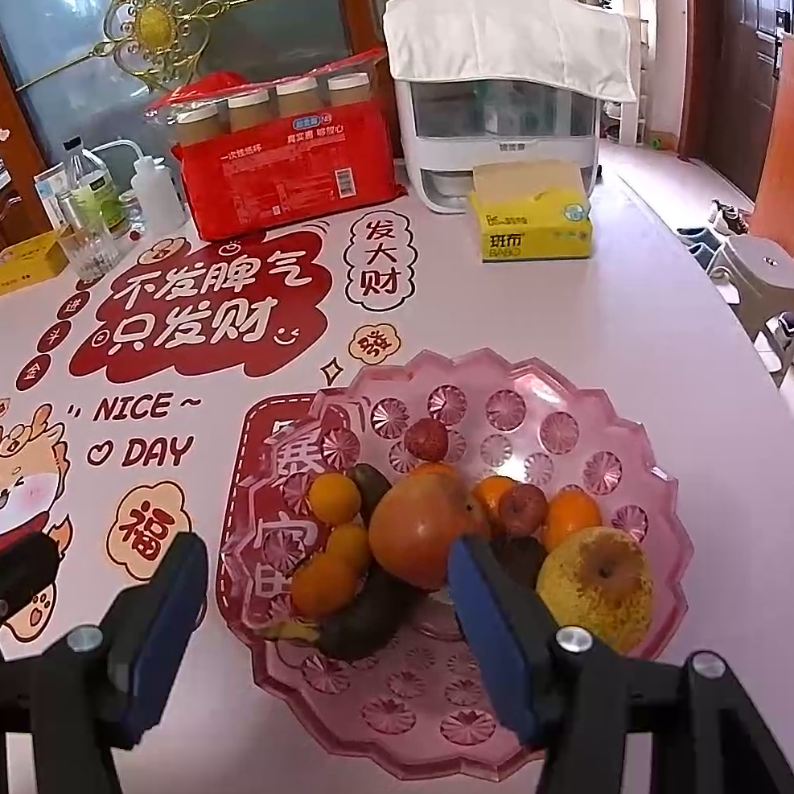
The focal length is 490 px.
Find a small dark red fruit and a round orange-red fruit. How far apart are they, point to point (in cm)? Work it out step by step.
Small dark red fruit: pixel (522, 503), depth ≈ 27.0 cm
Round orange-red fruit: pixel (427, 530), depth ≈ 24.9 cm
Offset across the image ≈ 6.3 cm
Depth offset = 27.0 - 24.9 = 2.1 cm
Distance = √(offset across the image² + depth offset²) = √(6.3² + 2.1²) = 6.6 cm
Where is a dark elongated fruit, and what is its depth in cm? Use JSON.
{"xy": [366, 619], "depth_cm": 25.5}
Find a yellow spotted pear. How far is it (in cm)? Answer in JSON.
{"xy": [599, 582], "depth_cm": 19.4}
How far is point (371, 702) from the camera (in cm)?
22.9
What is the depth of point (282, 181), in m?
0.59
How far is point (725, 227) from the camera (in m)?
1.55
